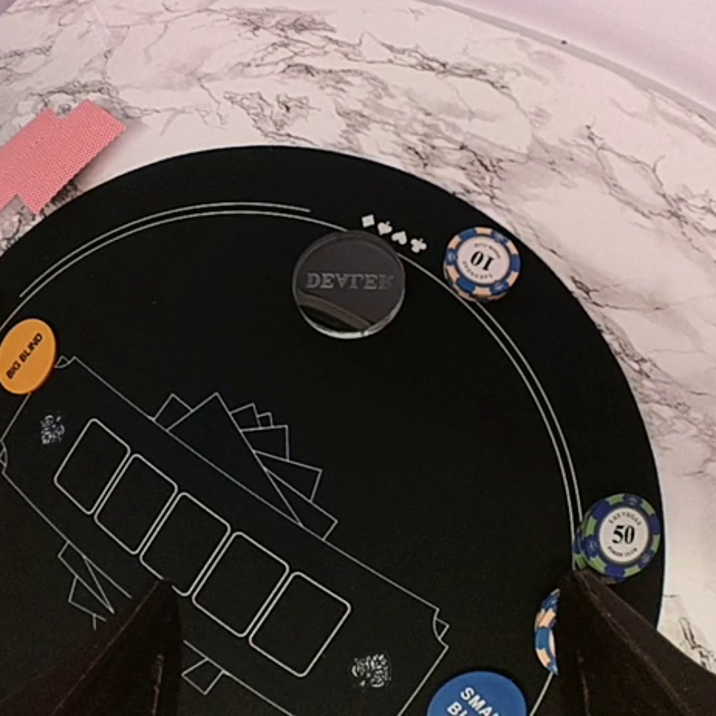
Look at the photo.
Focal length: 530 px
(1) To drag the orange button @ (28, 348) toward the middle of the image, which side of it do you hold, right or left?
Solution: Right
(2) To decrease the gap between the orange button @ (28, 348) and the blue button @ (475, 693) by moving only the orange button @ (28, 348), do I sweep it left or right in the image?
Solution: Right
